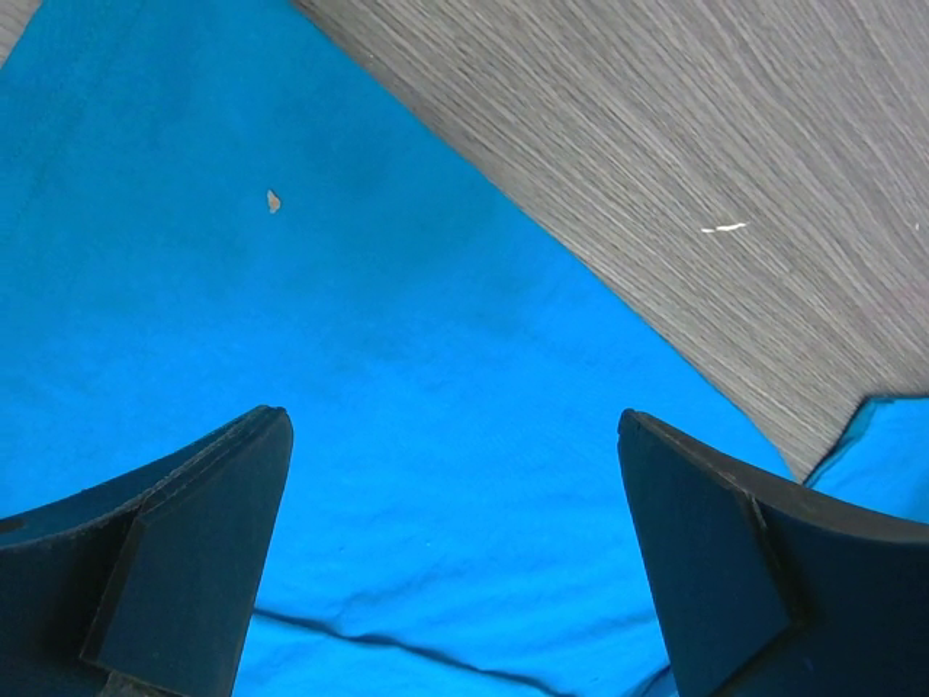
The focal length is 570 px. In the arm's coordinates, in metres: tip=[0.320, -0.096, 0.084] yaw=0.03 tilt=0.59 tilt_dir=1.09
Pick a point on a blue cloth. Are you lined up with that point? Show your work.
Blue cloth: pixel (453, 366)
Spot straight below the gripper: (396, 338)
Error right in the image ≈ 0.022 m
Error up in the image ≈ -0.014 m
Image right, in the arm's axes = (cos(yaw), sin(yaw)) = (cos(0.03), sin(0.03)) = (1.000, 0.030)
Image up, in the arm's axes = (-sin(yaw), cos(yaw)) = (-0.030, 1.000)
Move = error right × image right + error up × image up = 0.022 × (1.000, 0.030) + (-0.014) × (-0.030, 1.000) = (0.022, -0.013) m
Target = tip + move = (0.320, -0.096) + (0.022, -0.013) = (0.342, -0.109) m
Distance to move = √(0.022² + (-0.013)²) = 0.026 m
Lined up (within 0.02 m)? 0.026 ≥ 0.02, so no
